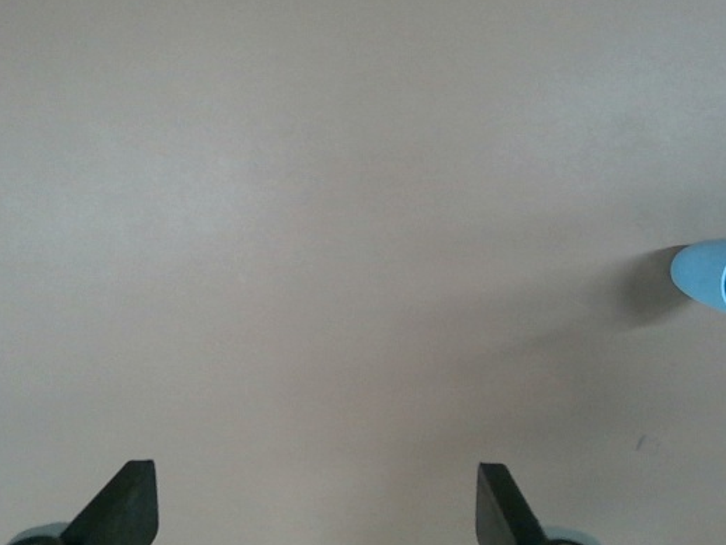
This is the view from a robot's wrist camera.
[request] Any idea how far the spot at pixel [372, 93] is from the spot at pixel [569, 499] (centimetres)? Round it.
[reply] 51 cm
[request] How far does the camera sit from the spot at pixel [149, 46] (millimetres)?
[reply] 560 mm
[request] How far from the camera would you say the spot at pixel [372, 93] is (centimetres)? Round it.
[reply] 57 cm
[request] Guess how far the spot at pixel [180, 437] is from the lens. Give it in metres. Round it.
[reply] 0.61 m
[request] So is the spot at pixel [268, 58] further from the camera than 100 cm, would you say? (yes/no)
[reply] No
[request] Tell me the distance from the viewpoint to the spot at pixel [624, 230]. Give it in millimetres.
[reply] 589 mm
